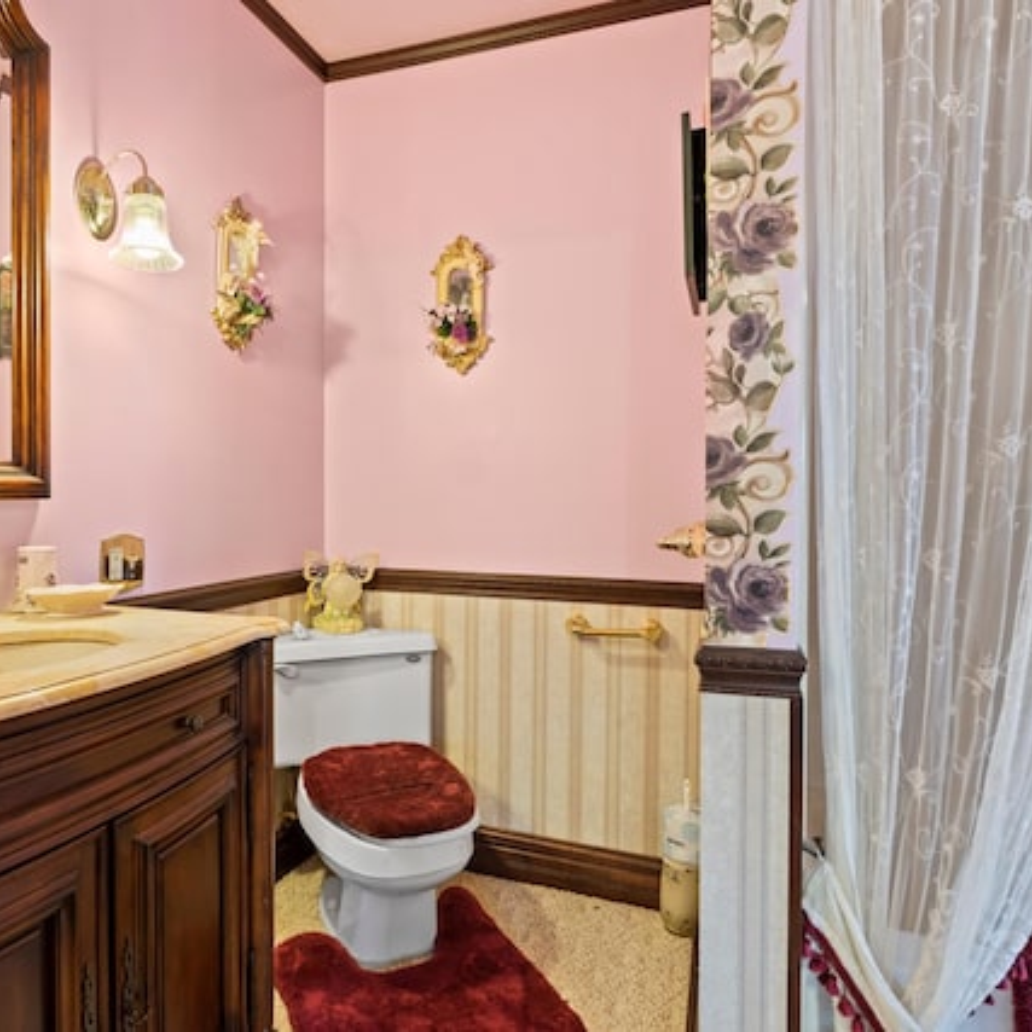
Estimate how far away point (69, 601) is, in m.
1.527
